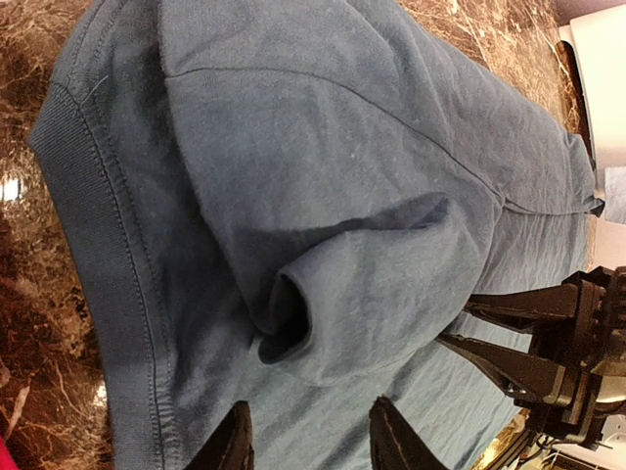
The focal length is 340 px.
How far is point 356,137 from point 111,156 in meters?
0.094

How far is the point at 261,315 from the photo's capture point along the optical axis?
124 mm

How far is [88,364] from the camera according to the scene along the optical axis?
0.101 metres

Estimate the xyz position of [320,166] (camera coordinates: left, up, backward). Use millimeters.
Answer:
(-6, 26, -125)

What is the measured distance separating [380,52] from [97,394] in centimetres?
18.4

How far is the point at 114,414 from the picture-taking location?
101 millimetres

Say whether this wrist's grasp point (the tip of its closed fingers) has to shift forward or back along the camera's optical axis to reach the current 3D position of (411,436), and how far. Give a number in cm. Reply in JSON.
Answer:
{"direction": "back", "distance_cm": 2.5}

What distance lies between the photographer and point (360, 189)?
0.462ft

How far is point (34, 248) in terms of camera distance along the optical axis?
0.294 feet

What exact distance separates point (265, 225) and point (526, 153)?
0.847ft

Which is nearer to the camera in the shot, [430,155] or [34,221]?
[34,221]

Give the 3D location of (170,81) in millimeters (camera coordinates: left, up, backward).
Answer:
(39, 45, -85)

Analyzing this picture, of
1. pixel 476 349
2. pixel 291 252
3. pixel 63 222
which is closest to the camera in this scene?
pixel 63 222

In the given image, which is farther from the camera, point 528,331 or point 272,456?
point 528,331

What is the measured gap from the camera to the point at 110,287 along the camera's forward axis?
0.099 m

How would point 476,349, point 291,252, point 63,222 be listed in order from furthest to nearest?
point 476,349
point 291,252
point 63,222

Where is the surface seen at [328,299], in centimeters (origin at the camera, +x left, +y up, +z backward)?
(-0.9, -2.3, -12.3)

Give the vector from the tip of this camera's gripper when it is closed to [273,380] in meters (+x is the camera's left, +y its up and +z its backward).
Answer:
(0.016, -0.009, -0.045)

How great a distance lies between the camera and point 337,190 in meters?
0.134

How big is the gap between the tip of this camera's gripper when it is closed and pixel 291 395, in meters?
0.057

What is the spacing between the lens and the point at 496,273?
241mm

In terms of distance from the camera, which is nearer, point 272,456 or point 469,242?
point 272,456

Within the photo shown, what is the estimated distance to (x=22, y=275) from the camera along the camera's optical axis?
0.087m

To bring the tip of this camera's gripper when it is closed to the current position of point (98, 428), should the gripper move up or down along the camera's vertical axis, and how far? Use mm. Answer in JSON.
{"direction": "down", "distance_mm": 24}

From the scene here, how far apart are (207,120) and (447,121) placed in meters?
0.132

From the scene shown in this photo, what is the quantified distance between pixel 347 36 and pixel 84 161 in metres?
0.107

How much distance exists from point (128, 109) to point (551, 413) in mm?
261
